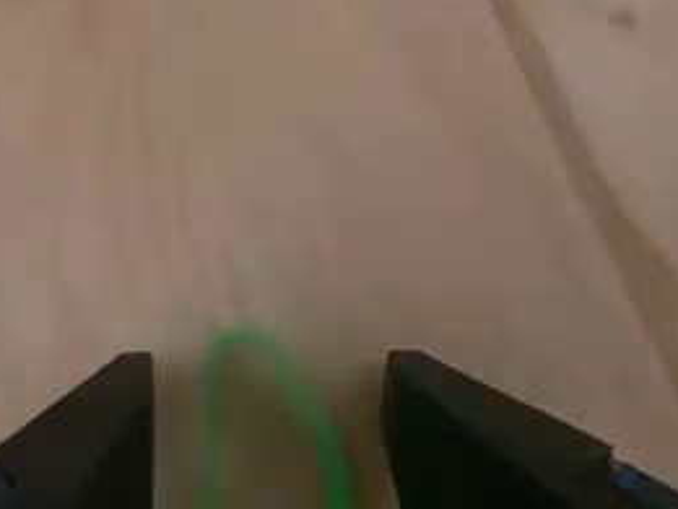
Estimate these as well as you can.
the surface at column 53, row 388 distance from viewpoint: 0.109 metres.
distance camera to the surface at column 468, row 154: 0.117 metres.
depth to the surface at column 136, row 416: 0.083 metres.
closest to lens, the surface at column 118, row 370 or the surface at column 598, row 167: The surface at column 118, row 370.
camera-to-surface at column 24, row 68 distance: 0.115 metres.
measured depth of the surface at column 463, row 328: 0.113 metres.
est. distance the surface at column 24, row 68 to the surface at column 136, row 416: 0.059 metres.
the surface at column 118, row 370 ↔ the surface at column 468, row 154 distance: 0.055 metres.
